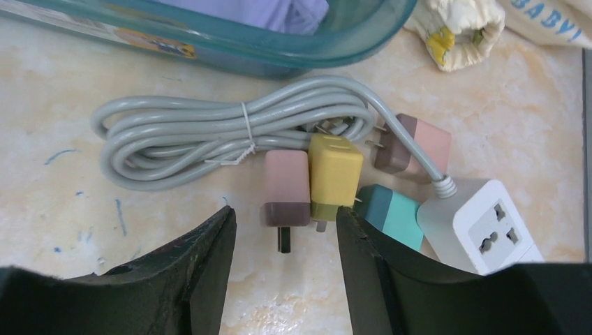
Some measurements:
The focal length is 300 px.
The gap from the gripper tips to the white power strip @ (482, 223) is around 0.124 m.
